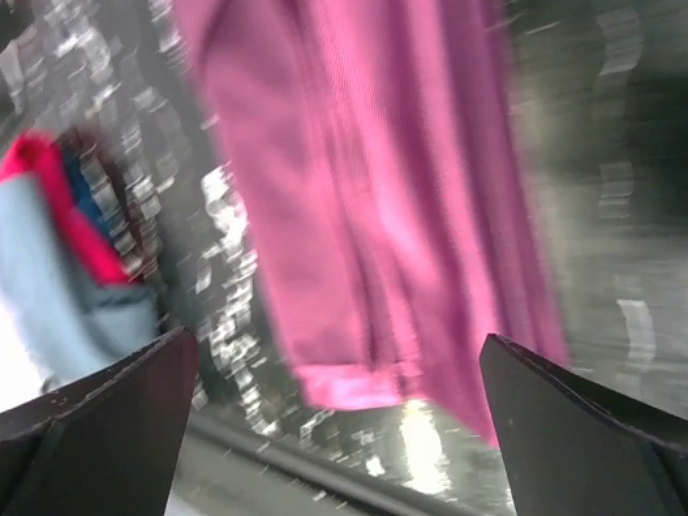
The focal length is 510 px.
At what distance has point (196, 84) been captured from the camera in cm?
30.1

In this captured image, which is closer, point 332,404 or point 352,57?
point 352,57

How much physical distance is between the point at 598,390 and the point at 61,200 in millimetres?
433

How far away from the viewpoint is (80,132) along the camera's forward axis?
40.8cm

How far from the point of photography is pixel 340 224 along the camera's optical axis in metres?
0.26

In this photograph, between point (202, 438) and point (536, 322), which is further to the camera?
point (202, 438)

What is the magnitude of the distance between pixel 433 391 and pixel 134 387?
0.19 meters

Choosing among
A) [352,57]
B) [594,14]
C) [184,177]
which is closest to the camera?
[594,14]

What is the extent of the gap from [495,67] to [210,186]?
19.7cm

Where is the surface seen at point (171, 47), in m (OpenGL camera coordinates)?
(-0.102, 0.124, -0.304)

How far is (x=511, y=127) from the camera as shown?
0.20 m

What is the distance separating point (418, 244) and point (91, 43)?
280 mm

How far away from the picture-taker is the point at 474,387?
0.24 m

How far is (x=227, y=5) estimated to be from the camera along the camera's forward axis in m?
0.25

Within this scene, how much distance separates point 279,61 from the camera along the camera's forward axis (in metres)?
0.25

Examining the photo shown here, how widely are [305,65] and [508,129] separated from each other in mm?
102

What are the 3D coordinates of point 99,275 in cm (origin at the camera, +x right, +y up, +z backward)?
(-20.6, -1.5, -42.5)

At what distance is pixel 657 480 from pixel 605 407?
0.02 meters

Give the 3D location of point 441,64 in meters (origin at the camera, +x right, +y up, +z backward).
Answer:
(0.037, 0.073, -0.196)

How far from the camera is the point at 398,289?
0.25 metres

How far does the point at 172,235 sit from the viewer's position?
1.234 feet

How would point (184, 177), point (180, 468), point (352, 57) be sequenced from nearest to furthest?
point (352, 57)
point (184, 177)
point (180, 468)

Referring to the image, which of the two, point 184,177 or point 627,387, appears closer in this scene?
point 627,387
